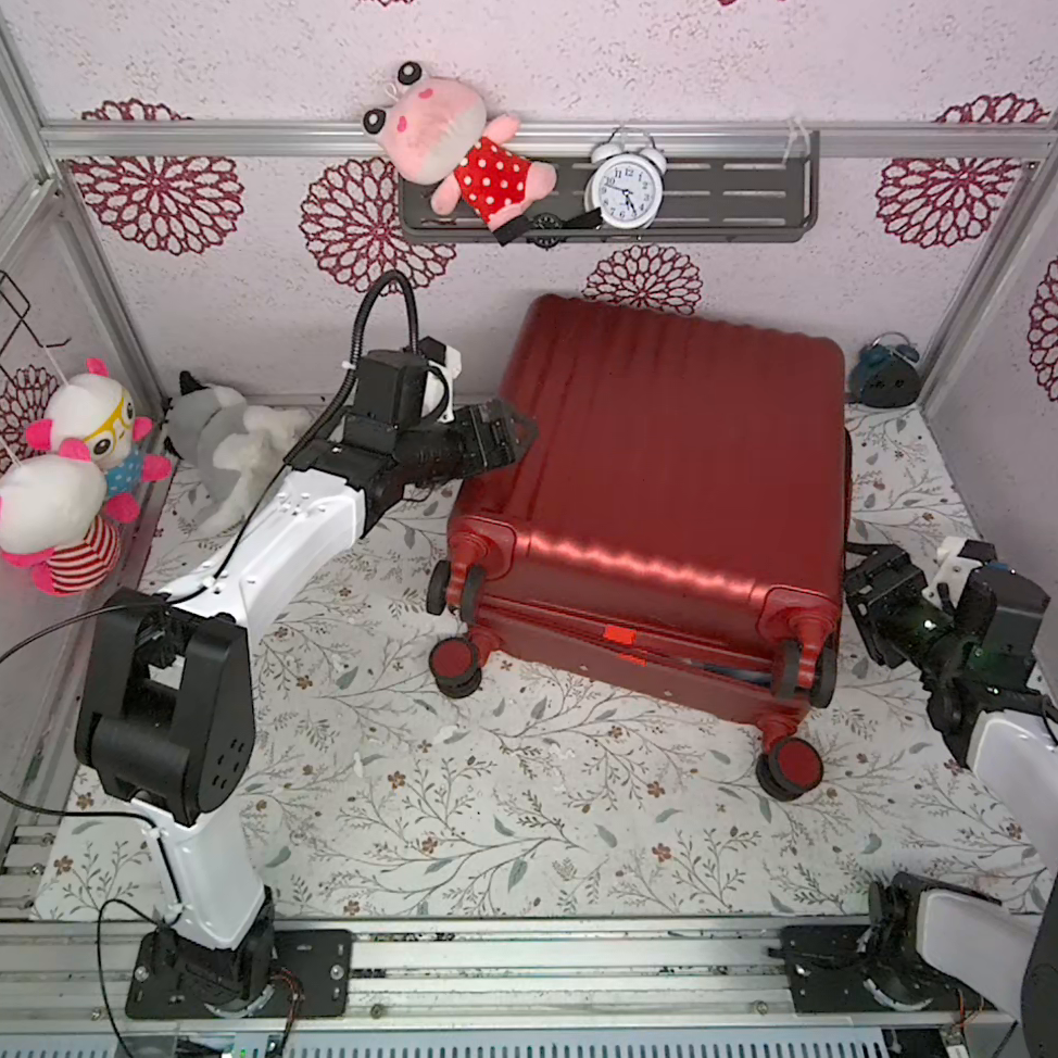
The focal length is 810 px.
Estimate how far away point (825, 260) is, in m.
1.108
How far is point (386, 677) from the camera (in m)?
0.955
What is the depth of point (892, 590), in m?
0.772
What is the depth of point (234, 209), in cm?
103.3
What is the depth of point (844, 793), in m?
0.869
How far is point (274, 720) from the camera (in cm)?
91.7
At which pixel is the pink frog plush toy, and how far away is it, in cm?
(448, 140), 84.9 cm
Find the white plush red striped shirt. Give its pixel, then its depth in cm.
(42, 512), 86.7 cm
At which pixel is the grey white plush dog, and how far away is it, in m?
(212, 428), 1.076 m
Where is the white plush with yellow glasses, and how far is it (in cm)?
(89, 417), 95.2 cm
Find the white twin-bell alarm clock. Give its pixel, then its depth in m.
(628, 173), 0.921 m
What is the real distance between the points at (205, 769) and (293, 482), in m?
0.229
